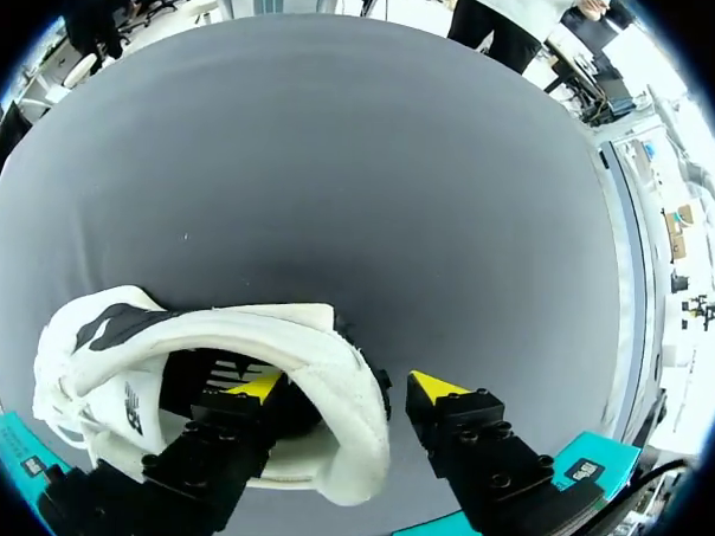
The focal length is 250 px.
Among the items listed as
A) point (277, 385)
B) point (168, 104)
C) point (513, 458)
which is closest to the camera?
point (513, 458)

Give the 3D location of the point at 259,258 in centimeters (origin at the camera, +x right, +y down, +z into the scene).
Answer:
(-6.7, -0.7, 16.3)

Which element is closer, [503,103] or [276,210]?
[276,210]

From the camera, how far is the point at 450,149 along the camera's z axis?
8.28 inches

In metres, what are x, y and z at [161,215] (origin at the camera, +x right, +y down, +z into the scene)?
(-0.153, -0.043, 0.150)

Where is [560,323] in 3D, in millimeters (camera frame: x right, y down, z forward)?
(239, 61, 217)

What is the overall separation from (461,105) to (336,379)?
29.9 centimetres

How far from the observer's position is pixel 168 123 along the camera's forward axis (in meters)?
0.158

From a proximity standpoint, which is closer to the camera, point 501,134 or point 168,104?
point 168,104

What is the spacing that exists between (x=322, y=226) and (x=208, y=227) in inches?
3.33

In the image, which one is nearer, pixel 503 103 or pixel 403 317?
pixel 403 317

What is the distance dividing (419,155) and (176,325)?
8.41 inches

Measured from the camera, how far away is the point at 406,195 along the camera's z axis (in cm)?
19.2

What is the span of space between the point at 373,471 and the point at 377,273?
129 millimetres

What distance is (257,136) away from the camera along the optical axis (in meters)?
0.173

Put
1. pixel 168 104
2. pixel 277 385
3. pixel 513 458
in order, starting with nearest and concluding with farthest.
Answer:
pixel 513 458 < pixel 277 385 < pixel 168 104

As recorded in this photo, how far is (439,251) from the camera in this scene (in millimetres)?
191

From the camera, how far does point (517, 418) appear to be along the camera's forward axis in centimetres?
18.9

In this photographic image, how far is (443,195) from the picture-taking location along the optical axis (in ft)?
0.655

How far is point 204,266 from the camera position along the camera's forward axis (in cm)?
15.3

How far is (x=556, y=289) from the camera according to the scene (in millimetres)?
221

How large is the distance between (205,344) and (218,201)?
0.127 metres

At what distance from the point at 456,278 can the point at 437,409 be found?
13.3 cm
